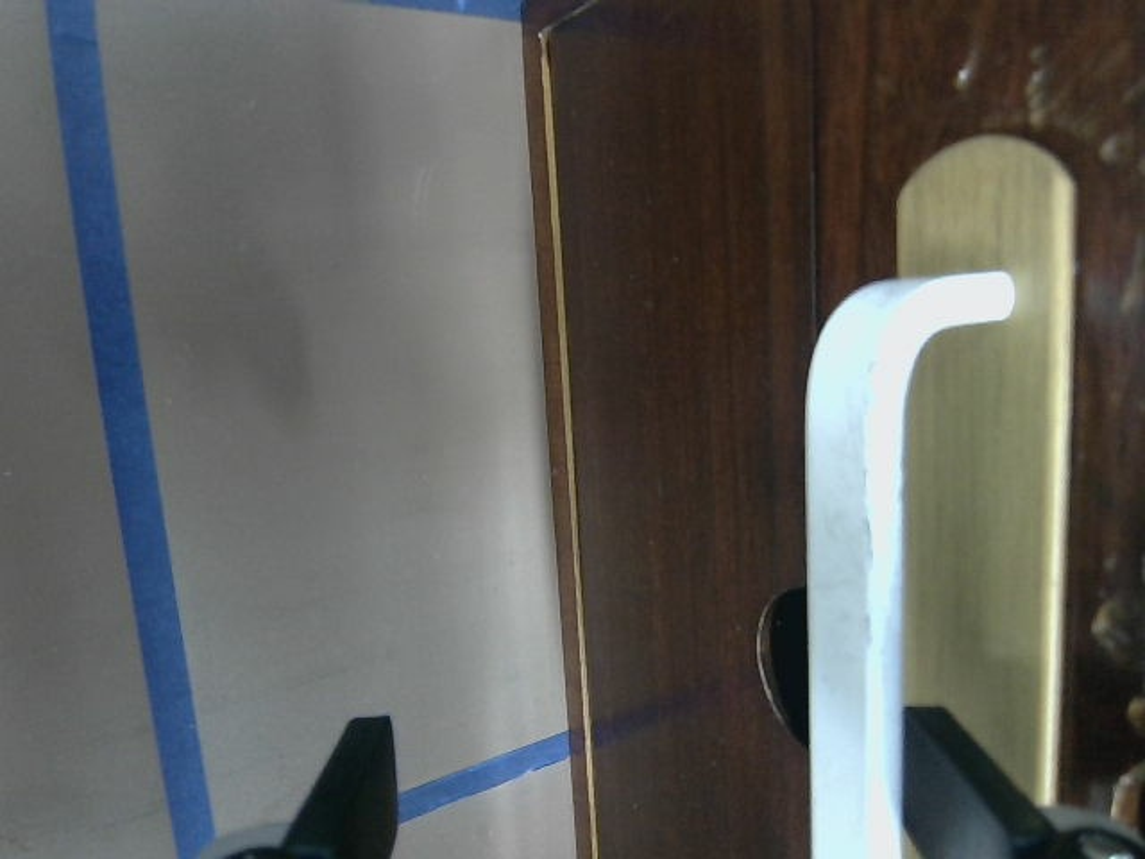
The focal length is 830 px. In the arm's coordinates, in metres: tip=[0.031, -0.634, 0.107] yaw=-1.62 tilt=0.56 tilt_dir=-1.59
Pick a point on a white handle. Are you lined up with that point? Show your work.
White handle: pixel (872, 340)
Spot straight below the gripper: (428, 593)
Offset right in the image: about 0.008 m
Offset up in the image: about 0.074 m
Image right, in the arm's axes = (cos(yaw), sin(yaw)) = (cos(-1.62), sin(-1.62)) = (-0.049, -0.999)
Image up, in the arm's axes = (-sin(yaw), cos(yaw)) = (0.999, -0.049)
Move = offset right * image right + offset up * image up = 0.008 * (-0.049, -0.999) + 0.074 * (0.999, -0.049) = (0.074, -0.012) m
Target = tip + move = (0.031, -0.634) + (0.074, -0.012) = (0.105, -0.646) m
Distance to move = sqrt(0.074^2 + (-0.012)^2) = 0.075 m
Lined up (within 0.02 m)? 0.075 >= 0.02, so no
